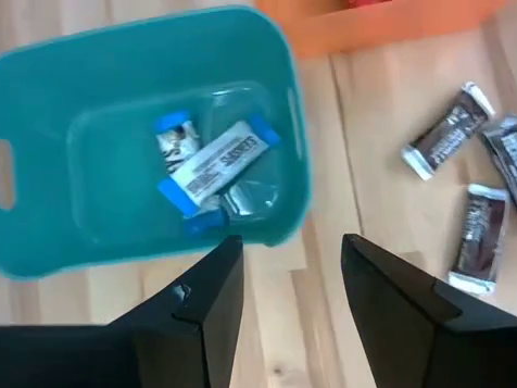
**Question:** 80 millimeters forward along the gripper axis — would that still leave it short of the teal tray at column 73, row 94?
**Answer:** yes

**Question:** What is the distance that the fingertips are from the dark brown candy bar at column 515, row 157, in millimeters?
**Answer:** 219 millimeters

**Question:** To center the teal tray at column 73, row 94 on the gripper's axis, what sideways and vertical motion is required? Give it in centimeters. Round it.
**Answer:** 16 centimeters left, 3 centimeters up

